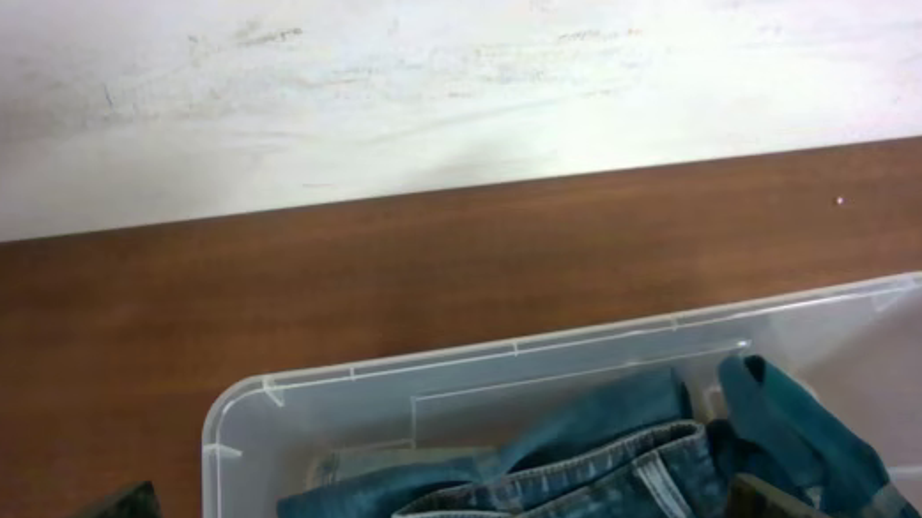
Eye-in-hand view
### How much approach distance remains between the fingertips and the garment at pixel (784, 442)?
0.136 meters

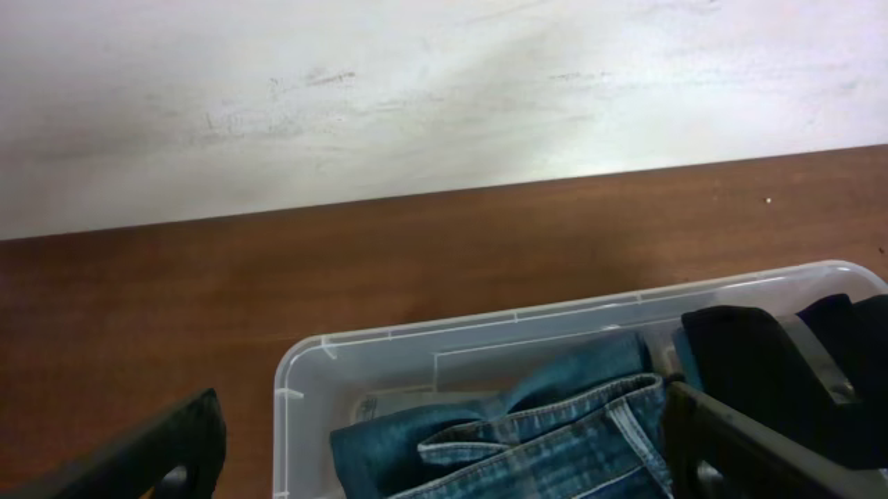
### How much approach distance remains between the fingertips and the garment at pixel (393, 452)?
0.128 meters

